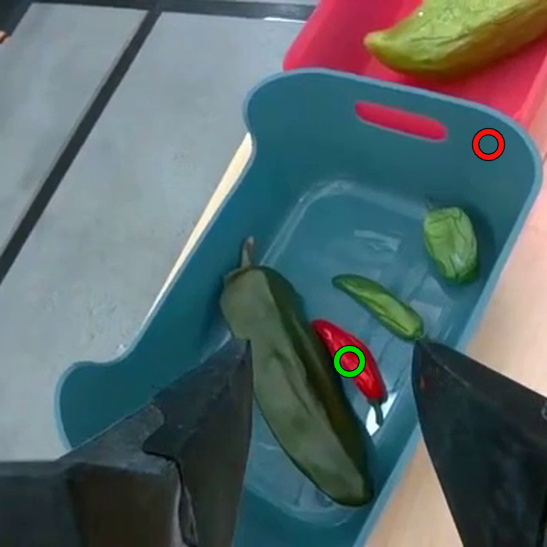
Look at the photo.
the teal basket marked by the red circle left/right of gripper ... Right
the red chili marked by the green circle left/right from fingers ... Right 2.1 cm
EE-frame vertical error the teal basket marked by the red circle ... Up 3.8 cm
